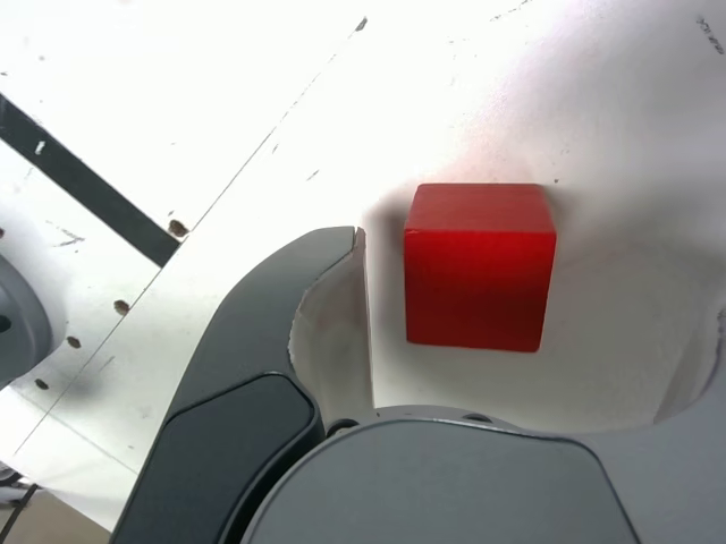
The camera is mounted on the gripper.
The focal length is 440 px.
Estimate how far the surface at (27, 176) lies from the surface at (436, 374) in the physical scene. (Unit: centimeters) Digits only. 20.1
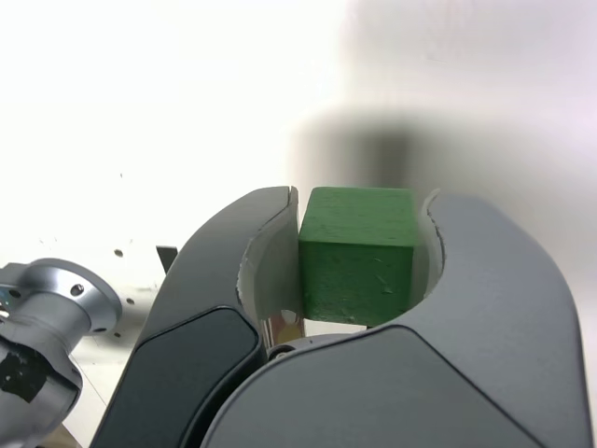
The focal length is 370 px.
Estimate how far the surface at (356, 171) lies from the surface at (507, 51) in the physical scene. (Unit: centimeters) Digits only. 11.0
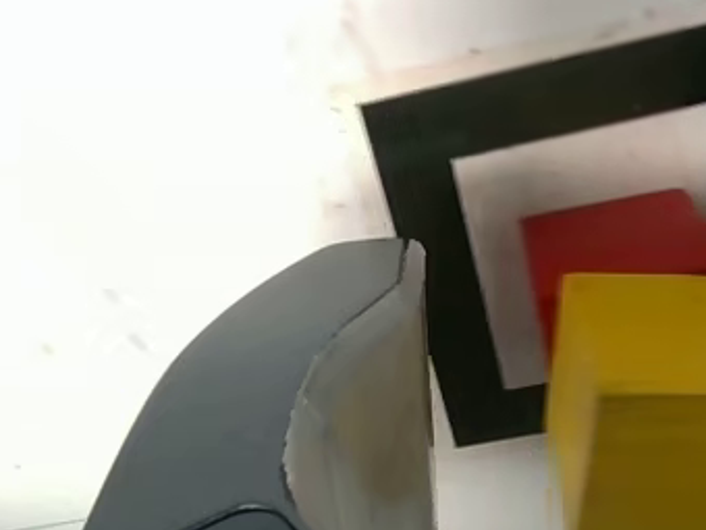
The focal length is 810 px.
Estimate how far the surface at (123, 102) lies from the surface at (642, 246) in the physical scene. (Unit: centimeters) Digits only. 12.2
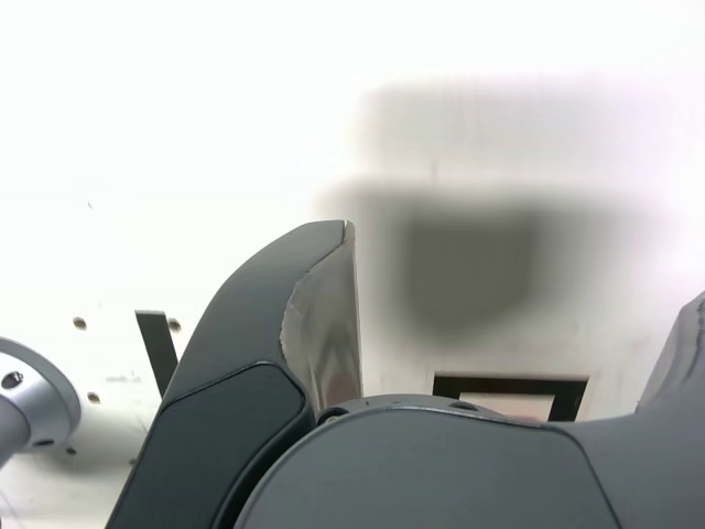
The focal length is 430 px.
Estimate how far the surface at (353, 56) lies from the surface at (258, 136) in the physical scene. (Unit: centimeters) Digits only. 5.9
